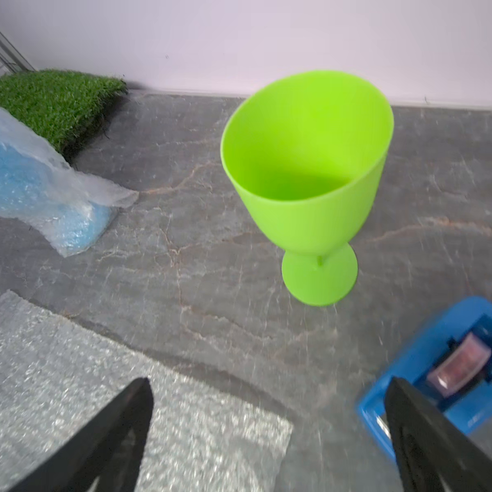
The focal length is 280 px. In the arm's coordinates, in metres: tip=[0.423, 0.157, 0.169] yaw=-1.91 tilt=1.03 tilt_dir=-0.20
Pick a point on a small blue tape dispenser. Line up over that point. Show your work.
Small blue tape dispenser: pixel (470, 361)
Going straight down, the gripper lands at: (309, 411)
Gap right in the picture ≈ 0.104 m
Gap up in the picture ≈ 0.023 m
Picture right, in the arm's axes = (cos(yaw), sin(yaw)) = (cos(-1.91), sin(-1.91)) = (-0.333, -0.943)
Picture up, in the arm's axes = (-sin(yaw), cos(yaw)) = (0.943, -0.333)
Move = gap right × picture right + gap up × picture up = 0.104 × (-0.333, -0.943) + 0.023 × (0.943, -0.333) = (-0.013, -0.106) m
Goal = tip + move = (0.423, 0.157) + (-0.013, -0.106) = (0.410, 0.051) m
Length of the move = √((-0.013)² + (-0.106)²) = 0.107 m
Lined up already (within 0.02 m)? 0.107 ≥ 0.02, so no
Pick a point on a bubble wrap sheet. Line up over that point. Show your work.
Bubble wrap sheet: pixel (30, 373)
Going straight down, the gripper lands at: (309, 411)
Gap right in the picture ≈ -0.296 m
Gap up in the picture ≈ 0.032 m
Picture right, in the arm's axes = (cos(yaw), sin(yaw)) = (cos(-1.91), sin(-1.91)) = (-0.333, -0.943)
Picture up, in the arm's axes = (-sin(yaw), cos(yaw)) = (0.943, -0.333)
Move = gap right × picture right + gap up × picture up = -0.296 × (-0.333, -0.943) + 0.032 × (0.943, -0.333) = (0.129, 0.268) m
Goal = tip + move = (0.423, 0.157) + (0.129, 0.268) = (0.552, 0.425) m
Length of the move = √(0.129² + 0.268²) = 0.297 m
Lined up already (within 0.02 m)? 0.297 ≥ 0.02, so no
